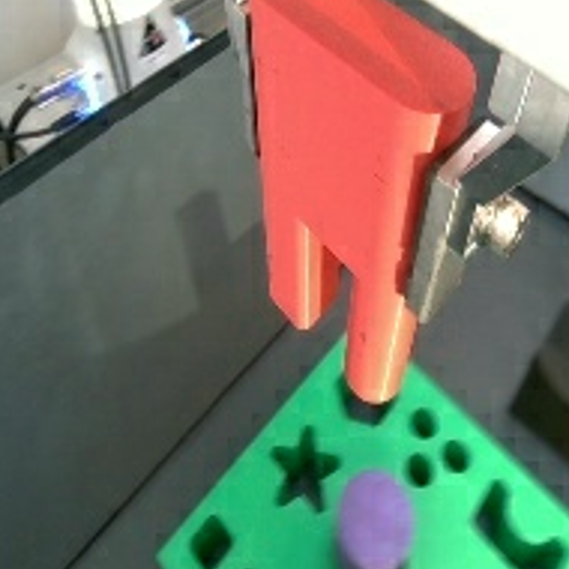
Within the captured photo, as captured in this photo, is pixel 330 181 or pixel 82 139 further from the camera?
pixel 82 139

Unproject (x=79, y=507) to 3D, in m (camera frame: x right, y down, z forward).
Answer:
(-0.169, 0.138, 0.393)

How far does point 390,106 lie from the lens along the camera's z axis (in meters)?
0.10

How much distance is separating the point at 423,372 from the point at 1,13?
28.27 inches

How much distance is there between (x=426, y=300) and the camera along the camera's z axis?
0.413 feet

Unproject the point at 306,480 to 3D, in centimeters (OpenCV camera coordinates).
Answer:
(1.9, 12.1, 38.2)

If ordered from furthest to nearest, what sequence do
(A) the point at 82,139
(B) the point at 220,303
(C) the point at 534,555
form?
(B) the point at 220,303 → (A) the point at 82,139 → (C) the point at 534,555

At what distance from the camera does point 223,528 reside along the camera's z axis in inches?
14.67

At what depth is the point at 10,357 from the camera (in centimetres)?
37.3

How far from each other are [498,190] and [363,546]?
0.778 ft

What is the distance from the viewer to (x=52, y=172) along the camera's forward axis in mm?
391

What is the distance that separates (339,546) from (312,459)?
86 millimetres

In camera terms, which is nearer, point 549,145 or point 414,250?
point 549,145

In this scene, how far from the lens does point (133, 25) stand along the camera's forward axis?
1.823ft

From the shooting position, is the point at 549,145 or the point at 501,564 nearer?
the point at 549,145

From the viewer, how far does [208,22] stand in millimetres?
956

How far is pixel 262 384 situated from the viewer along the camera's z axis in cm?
46.8

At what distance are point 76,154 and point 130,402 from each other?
16.4cm

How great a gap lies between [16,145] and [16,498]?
41.5cm

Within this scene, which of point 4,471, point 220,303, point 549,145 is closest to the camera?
point 549,145

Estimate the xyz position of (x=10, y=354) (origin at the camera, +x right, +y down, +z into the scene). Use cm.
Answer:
(-21.1, 4.1, 37.3)

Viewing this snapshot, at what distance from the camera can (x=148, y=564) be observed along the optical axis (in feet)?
1.28

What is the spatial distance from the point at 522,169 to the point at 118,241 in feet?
1.22
